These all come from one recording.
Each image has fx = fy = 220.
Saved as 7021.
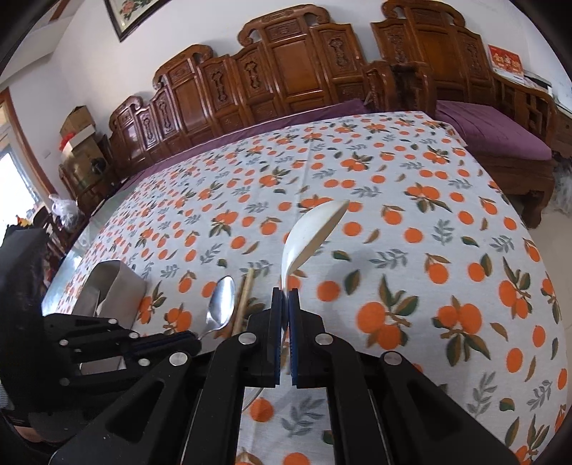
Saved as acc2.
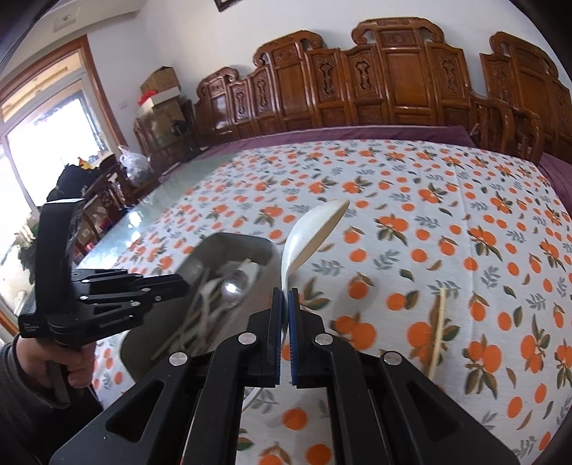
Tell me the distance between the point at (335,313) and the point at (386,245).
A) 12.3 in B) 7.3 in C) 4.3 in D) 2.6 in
C

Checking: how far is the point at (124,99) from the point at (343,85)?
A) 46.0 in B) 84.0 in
B

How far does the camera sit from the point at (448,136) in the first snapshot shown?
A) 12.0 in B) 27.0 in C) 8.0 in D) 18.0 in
A

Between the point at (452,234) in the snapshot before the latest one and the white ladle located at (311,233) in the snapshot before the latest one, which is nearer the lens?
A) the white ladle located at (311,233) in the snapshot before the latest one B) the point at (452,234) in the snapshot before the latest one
A

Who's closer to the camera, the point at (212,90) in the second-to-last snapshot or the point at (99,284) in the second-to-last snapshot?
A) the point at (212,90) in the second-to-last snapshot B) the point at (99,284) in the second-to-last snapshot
B

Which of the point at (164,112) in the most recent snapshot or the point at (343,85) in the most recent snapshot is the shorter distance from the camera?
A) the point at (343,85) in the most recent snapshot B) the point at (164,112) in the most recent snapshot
A

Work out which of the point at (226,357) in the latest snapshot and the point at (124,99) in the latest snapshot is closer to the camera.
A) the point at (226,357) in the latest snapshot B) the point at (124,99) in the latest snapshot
A

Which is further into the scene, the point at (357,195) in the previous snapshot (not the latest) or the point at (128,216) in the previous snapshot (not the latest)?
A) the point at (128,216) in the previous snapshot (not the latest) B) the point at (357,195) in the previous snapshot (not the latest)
A

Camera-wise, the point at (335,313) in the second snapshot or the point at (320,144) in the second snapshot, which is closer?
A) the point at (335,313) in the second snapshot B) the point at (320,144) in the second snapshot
A

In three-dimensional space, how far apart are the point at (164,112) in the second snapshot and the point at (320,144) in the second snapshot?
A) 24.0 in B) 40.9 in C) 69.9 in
C

